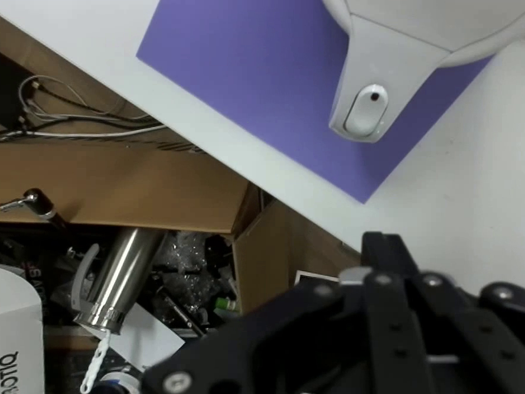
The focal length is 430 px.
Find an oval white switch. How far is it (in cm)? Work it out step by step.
Position in the image: (370, 102)
Edge pixels: (353, 104), (381, 117)
Apparent size = √((381 − 353)² + (117 − 104)²) = 31 px
Actual size ≈ 1.6 cm
Distance = focal length × actual size ÷ apparent size = 430 × 1.6 ÷ 31 = 22.2 cm
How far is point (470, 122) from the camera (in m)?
0.40
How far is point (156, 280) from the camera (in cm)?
92.5
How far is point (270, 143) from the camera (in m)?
0.42
